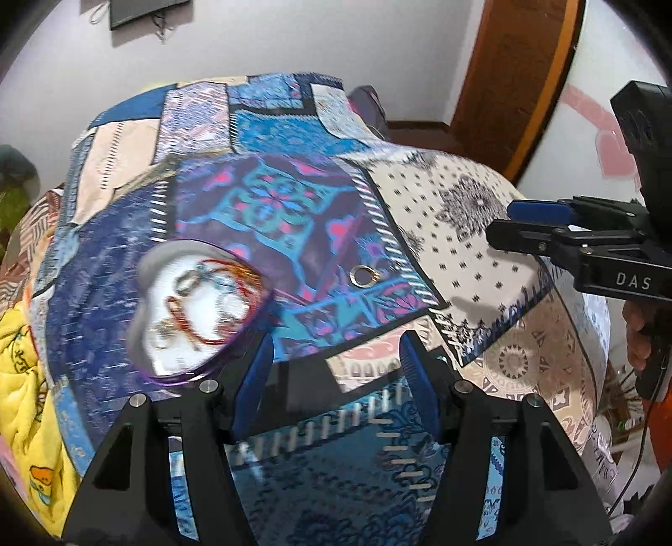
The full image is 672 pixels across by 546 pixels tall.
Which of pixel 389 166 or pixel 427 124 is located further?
pixel 427 124

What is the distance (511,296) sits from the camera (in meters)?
0.18

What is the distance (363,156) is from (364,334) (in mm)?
273

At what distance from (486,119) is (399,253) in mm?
1975

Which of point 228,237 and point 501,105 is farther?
point 501,105

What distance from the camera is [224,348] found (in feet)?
0.41

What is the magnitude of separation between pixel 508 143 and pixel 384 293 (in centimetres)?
189.2

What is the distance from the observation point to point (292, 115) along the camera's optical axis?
0.55 m

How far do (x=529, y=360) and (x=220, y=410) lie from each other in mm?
220

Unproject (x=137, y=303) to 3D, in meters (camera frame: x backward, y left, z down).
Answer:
(-0.152, 0.153, 0.025)

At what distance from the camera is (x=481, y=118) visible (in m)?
1.50

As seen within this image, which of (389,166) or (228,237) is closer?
(228,237)

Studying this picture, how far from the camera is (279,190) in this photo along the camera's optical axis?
229mm

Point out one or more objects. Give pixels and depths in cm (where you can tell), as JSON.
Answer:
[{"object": "patchwork bedspread", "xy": [294, 139], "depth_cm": 48.9}, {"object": "yellow blanket", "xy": [21, 357]}, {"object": "heart-shaped purple tin", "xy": [197, 310], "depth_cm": 14.1}, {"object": "loose silver ring", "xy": [364, 276]}, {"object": "wooden door", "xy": [521, 74]}]

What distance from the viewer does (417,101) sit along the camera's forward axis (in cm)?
160.8

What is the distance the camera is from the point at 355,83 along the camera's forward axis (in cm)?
132.0

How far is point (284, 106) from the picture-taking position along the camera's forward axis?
54.0 cm

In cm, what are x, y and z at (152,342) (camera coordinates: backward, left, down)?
(-12.2, 11.1, 4.3)
